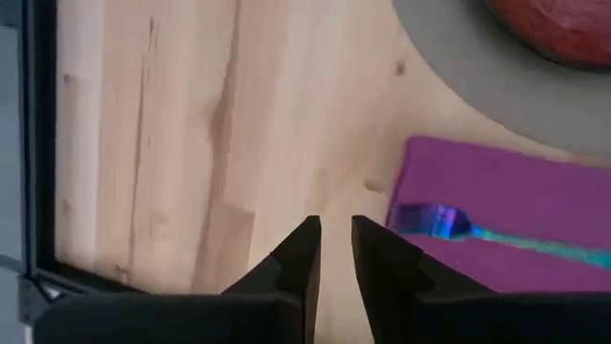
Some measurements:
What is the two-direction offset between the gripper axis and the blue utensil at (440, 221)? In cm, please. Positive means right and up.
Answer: (9.4, -6.2)
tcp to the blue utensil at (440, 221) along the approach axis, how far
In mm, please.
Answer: 121
